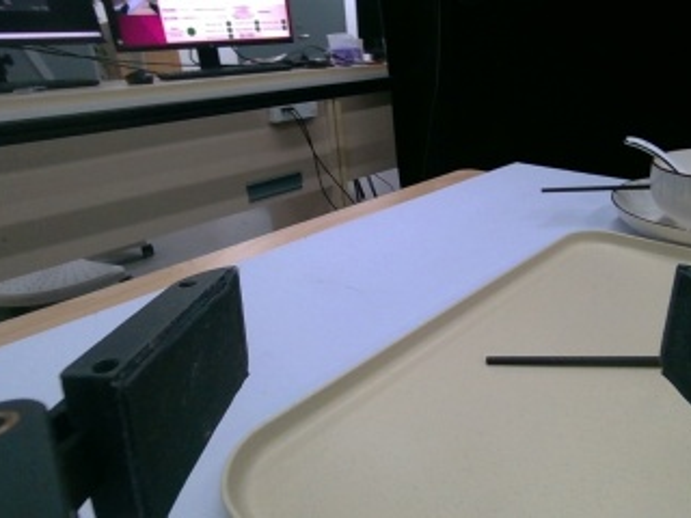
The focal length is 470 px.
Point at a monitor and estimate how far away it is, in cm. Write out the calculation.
Pixel: (201, 26)
Endpoints: (113, 34), (292, 34)
Span in the image = 292 - 113 = 179 px
True span: about 56.5 cm
Depth = focal length * true span / span in the image = 470 * 56.5 / 179 = 148.4 cm
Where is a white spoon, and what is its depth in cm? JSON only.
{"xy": [631, 141], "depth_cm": 44.1}
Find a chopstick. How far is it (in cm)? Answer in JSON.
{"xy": [495, 361], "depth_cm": 27.7}
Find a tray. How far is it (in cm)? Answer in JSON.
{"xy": [437, 437], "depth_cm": 22.9}
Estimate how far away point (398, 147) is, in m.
1.545
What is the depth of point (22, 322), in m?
0.383
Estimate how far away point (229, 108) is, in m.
1.184
